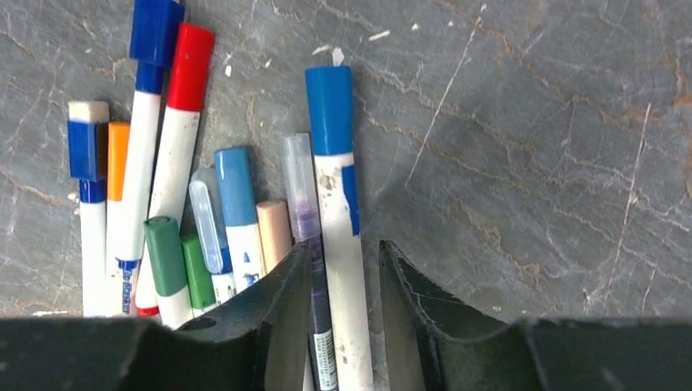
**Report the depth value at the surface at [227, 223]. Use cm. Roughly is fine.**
15 centimeters

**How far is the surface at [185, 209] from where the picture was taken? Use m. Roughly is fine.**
0.16 meters

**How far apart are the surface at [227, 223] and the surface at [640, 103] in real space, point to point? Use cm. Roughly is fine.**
16 centimeters

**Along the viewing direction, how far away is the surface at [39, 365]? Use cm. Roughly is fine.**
3 centimeters

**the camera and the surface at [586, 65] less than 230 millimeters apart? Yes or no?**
yes

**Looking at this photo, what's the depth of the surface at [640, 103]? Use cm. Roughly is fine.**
14 centimeters

